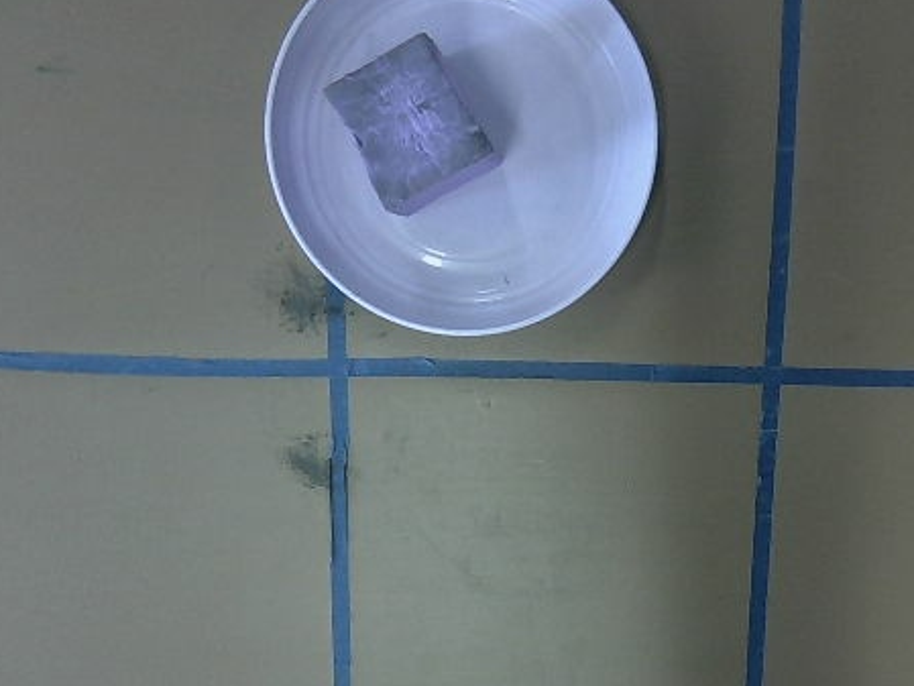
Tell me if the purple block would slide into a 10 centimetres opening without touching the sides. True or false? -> True
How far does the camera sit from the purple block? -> 44.3 centimetres
